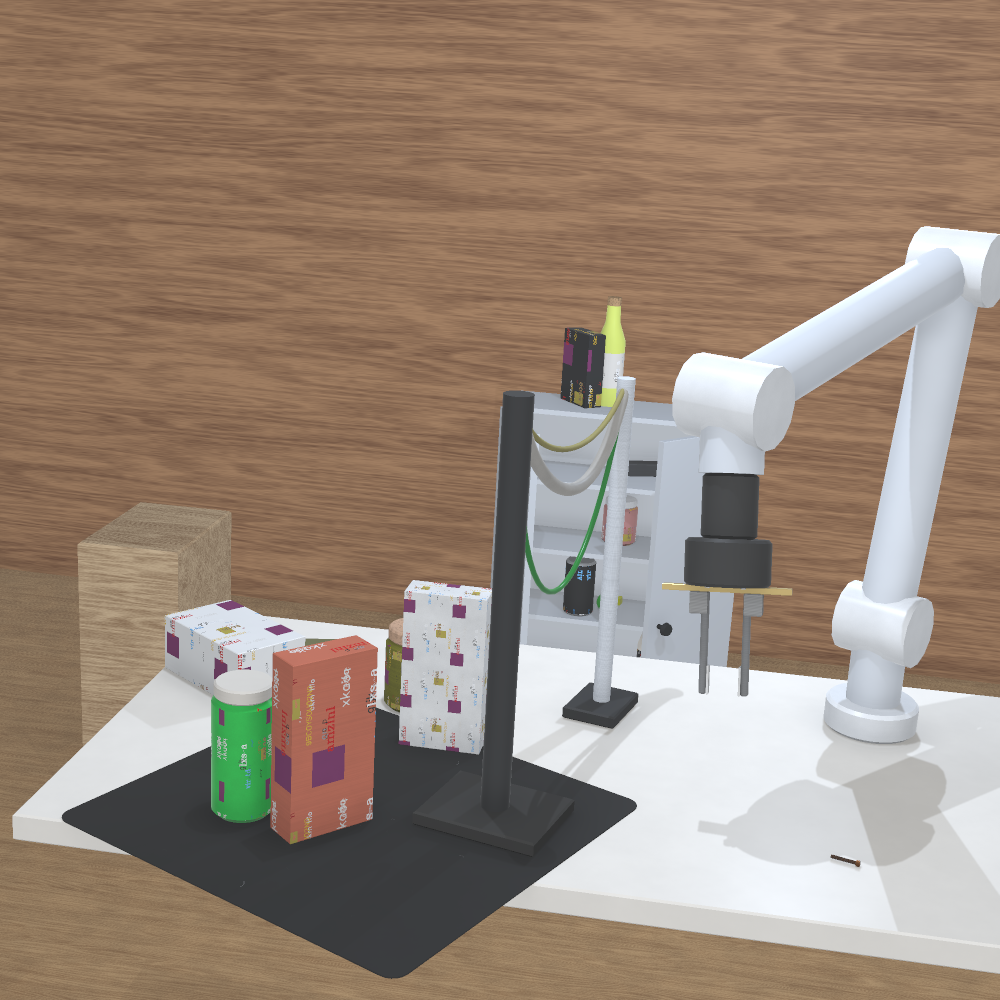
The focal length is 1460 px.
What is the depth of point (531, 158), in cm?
365.9
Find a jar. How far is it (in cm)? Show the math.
Pixel: (241, 746)
Opposite edges: (241, 670), (241, 822)
Size in the image = 822 − 670 = 152 px
Actual size ≈ 14.7 cm
Distance = focal length × actual size / size in the image = 1460 × 14.7 / 152 = 141.2 cm
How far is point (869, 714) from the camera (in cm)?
167.1
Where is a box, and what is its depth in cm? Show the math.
Pixel: (444, 666)
Opposite edges: (439, 749), (448, 584)
Size in the image = √((448 − 439)² + (749 − 584)²) = 165 px
Actual size ≈ 18.5 cm
Distance = focal length × actual size / size in the image = 1460 × 18.5 / 165 = 163.7 cm
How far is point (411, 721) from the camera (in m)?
1.595
